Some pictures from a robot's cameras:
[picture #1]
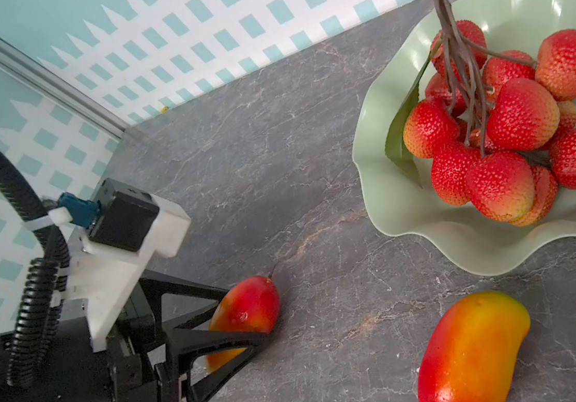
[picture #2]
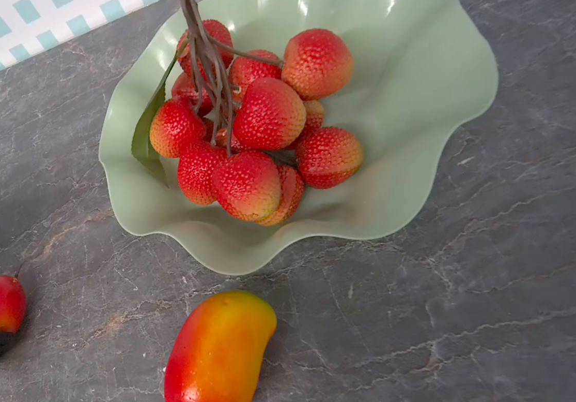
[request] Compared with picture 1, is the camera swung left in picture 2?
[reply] No.
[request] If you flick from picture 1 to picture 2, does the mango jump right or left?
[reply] Left.
